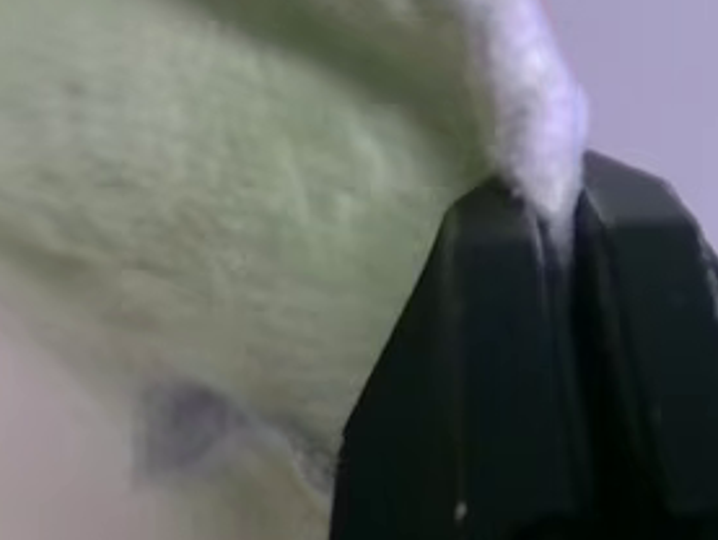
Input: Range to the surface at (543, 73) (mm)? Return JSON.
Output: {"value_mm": 80}
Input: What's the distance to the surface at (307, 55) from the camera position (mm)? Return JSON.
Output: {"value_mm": 103}
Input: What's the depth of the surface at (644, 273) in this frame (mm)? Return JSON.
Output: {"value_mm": 69}
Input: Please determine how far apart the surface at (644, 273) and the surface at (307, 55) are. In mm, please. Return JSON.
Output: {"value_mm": 48}
